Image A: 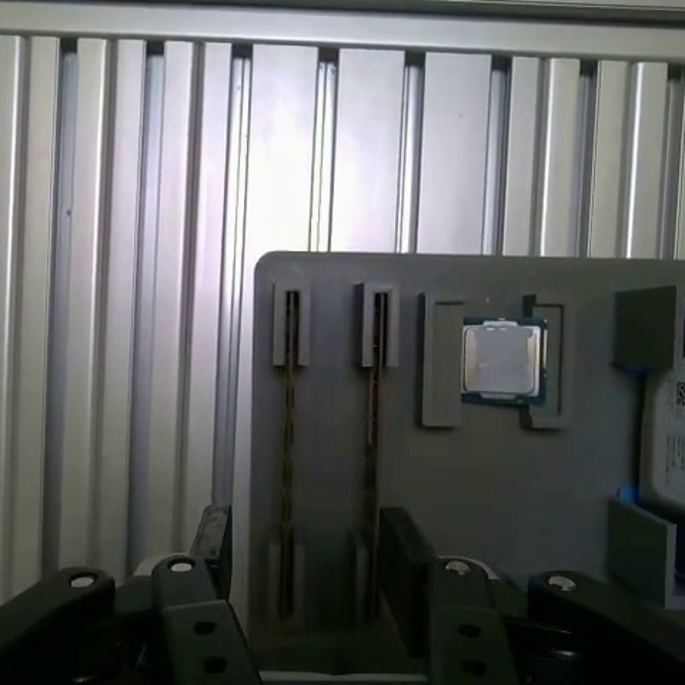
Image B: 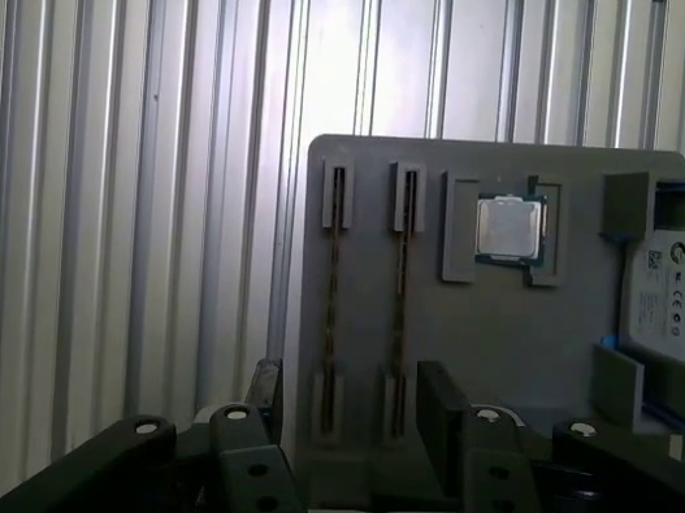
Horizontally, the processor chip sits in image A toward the right.
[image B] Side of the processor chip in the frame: right.
